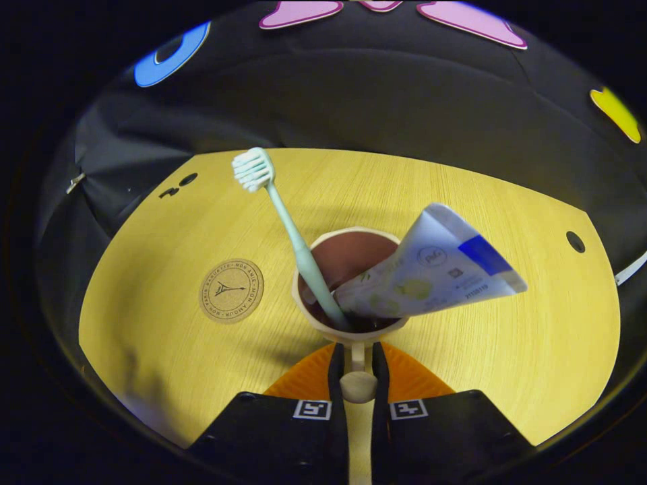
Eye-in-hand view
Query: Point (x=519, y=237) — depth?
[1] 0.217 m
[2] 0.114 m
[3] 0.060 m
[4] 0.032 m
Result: [1] 0.217 m
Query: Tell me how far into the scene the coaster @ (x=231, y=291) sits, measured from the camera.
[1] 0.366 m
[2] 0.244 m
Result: [2] 0.244 m
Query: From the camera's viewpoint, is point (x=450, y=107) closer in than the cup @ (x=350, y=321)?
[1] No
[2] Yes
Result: [1] No
